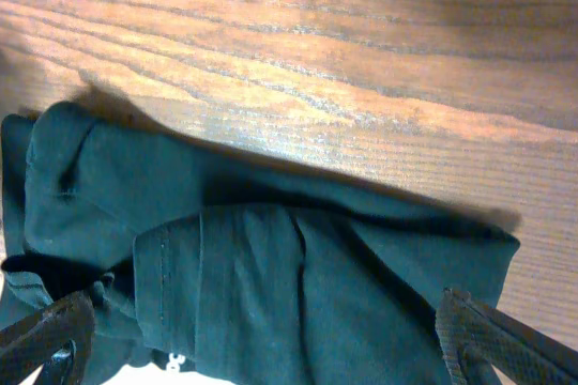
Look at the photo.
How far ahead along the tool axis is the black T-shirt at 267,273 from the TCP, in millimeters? 96 mm
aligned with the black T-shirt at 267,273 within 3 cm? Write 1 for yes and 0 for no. 0
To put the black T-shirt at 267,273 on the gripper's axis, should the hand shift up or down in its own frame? down
